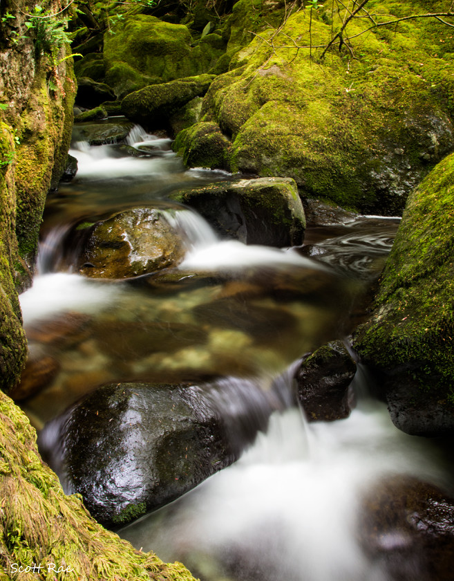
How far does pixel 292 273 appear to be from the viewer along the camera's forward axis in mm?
4953

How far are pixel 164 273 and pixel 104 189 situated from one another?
3195 millimetres

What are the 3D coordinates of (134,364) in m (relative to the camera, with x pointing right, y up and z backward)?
(-0.80, -0.64, -3.18)

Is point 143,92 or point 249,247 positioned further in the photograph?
point 143,92

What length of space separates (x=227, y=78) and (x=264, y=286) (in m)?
6.79

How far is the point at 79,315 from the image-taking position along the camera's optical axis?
3967 millimetres

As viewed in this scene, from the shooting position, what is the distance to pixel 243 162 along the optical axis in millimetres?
7168

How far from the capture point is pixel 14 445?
119 cm

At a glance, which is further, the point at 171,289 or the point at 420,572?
the point at 171,289

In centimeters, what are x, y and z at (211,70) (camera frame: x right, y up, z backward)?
(-55, 790, -1327)

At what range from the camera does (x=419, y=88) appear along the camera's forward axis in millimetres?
6816

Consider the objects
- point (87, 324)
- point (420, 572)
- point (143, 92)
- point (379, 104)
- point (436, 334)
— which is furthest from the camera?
point (143, 92)

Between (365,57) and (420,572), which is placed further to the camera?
(365,57)

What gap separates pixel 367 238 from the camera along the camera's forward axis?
593 cm

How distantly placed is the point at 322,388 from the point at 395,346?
68cm

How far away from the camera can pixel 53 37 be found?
400 cm

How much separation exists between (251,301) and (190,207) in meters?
2.31

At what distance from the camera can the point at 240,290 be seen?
459cm

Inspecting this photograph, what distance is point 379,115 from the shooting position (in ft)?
22.4

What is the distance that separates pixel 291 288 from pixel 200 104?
29.3ft

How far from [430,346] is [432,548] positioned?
1.25 meters

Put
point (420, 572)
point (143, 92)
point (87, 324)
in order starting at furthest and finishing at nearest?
point (143, 92), point (87, 324), point (420, 572)

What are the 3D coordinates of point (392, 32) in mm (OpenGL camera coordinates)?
(3360, 5251, -7520)
